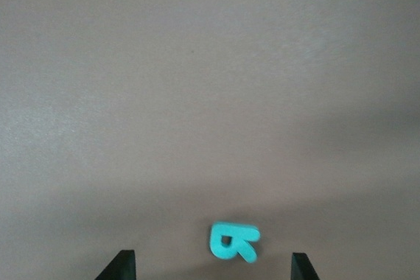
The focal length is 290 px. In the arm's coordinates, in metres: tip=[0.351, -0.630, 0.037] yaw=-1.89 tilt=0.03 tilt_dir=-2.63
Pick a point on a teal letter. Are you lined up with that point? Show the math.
Teal letter: at (233, 241)
Where the gripper would land: (215, 242)
Offset right in the image ≈ 0.012 m
Offset up in the image ≈ 0.001 m
Image right, in the arm's axes = (cos(yaw), sin(yaw)) = (cos(-1.89), sin(-1.89)) = (-0.314, -0.949)
Image up, in the arm's axes = (-sin(yaw), cos(yaw)) = (0.949, -0.314)
Move = offset right · image right + offset up · image up = 0.012 · (-0.314, -0.949) + 0.001 · (0.949, -0.314) = (-0.003, -0.012) m
New position = tip + move = (0.351, -0.630) + (-0.003, -0.012) = (0.348, -0.642) m
Distance to move = √((-0.003)² + (-0.012)²) = 0.012 m
Lined up (within 0.02 m)? 0.012 < 0.02, so yes
